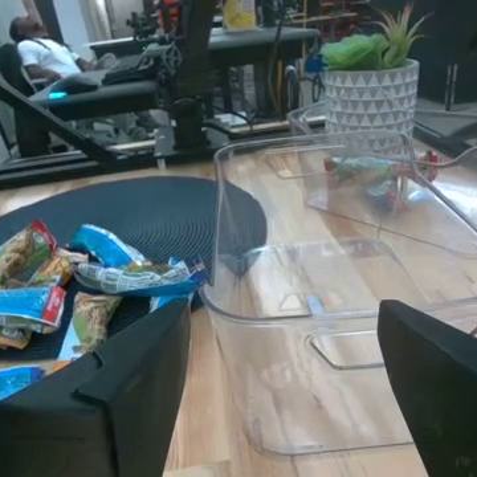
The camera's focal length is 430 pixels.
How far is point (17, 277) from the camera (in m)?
0.39
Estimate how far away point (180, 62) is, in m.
0.62
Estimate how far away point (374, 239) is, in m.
0.44
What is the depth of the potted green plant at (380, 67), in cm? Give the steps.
Actual size ~ 12.5 cm
Opposite edges: (327, 66), (417, 69)
Size in pixels = sqrt((417 - 327)**2 + (69 - 66)**2) = 90 px
Distance from the camera = focal length * actual size / size in pixels = 430 * 12.5 / 90 = 59.7 cm
